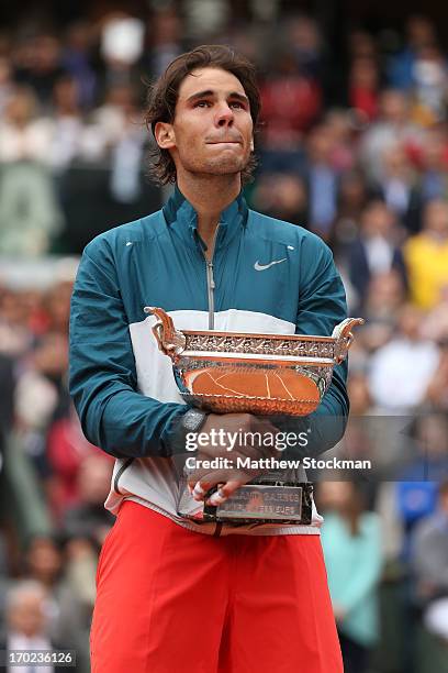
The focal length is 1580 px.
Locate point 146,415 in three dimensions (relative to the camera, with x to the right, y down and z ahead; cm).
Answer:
(-19, 19, 383)

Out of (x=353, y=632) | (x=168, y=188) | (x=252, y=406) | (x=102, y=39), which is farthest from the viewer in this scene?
(x=102, y=39)

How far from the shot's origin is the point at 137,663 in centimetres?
391

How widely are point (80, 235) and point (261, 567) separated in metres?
10.6

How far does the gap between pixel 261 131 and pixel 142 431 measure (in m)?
1.18

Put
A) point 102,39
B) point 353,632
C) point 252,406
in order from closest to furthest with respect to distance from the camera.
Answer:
point 252,406
point 353,632
point 102,39

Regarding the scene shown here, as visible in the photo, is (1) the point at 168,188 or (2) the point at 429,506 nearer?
(2) the point at 429,506

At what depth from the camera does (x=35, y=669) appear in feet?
18.4

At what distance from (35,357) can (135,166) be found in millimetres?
3728

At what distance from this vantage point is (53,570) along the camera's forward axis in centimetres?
922

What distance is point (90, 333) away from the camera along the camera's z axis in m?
4.05

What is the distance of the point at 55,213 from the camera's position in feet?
47.1

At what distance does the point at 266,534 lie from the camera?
4027mm

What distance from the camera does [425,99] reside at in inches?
696

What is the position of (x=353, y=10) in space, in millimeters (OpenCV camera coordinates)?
(1697, -4283, 20828)

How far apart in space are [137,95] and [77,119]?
1107 mm

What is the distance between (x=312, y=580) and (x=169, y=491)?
0.44 m

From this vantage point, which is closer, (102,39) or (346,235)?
(346,235)

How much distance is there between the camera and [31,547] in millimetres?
9516

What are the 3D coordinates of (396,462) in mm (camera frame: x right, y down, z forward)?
(422, 307, 3865)

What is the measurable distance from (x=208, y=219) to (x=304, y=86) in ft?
42.9

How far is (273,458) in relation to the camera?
3.74m

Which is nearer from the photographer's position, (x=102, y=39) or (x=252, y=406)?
(x=252, y=406)
